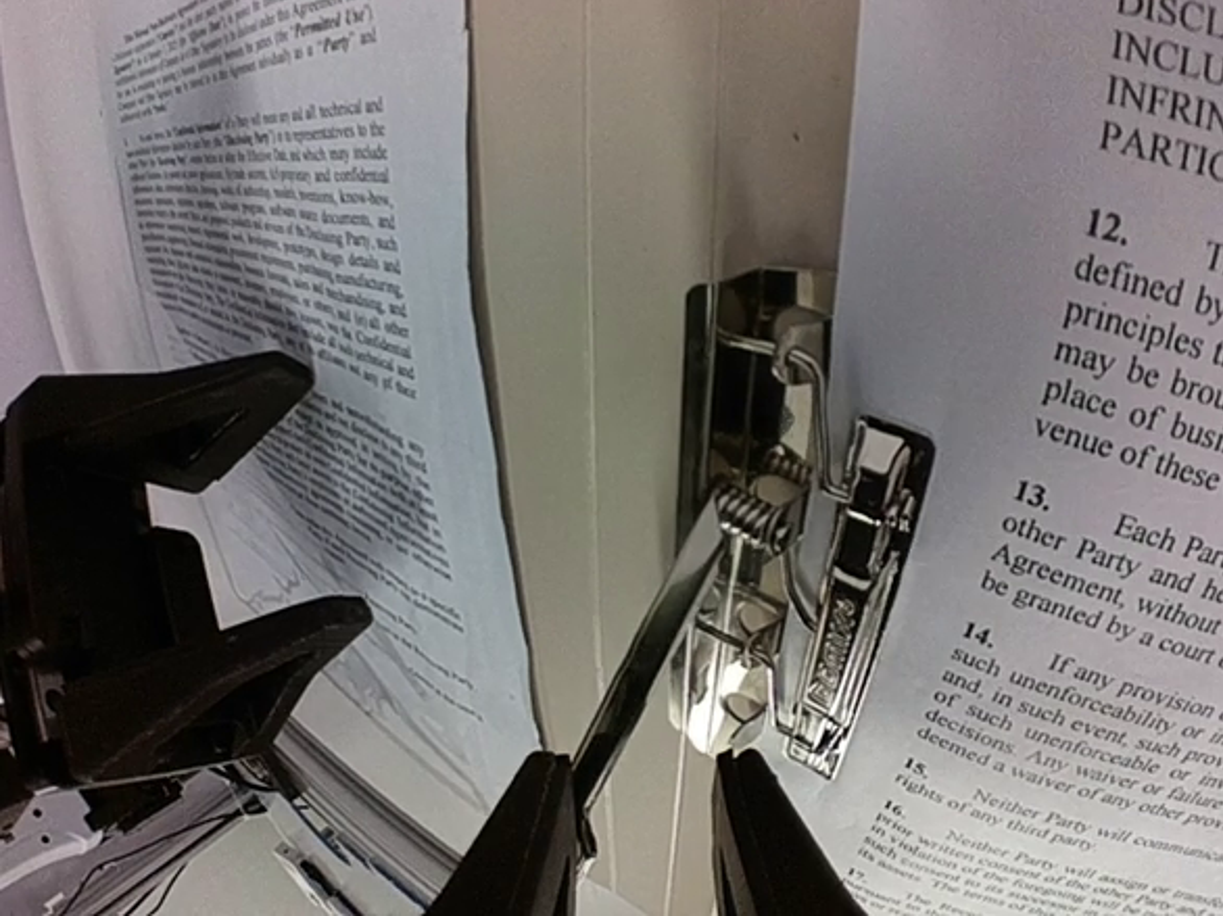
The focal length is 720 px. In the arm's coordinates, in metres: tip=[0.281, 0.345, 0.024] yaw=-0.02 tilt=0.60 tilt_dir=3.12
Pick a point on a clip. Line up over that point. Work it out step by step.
Clip: at (846, 543)
Going straight down, the gripper lands at: (728, 684)
Error right in the picture: about 0.014 m
Error up in the picture: about 0.033 m
Picture right, in the arm's axes = (cos(yaw), sin(yaw)) = (cos(-0.02), sin(-0.02)) = (1.000, -0.020)
Picture up, in the arm's axes = (-sin(yaw), cos(yaw)) = (0.020, 1.000)
Move = error right * picture right + error up * picture up = 0.014 * (1.000, -0.020) + 0.033 * (0.020, 1.000) = (0.015, 0.033) m
Target = tip + move = (0.281, 0.345) + (0.015, 0.033) = (0.296, 0.378) m
Length of the move = sqrt(0.015^2 + 0.033^2) = 0.036 m
Lined up already (within 0.02 m)? 0.036 >= 0.02, so no
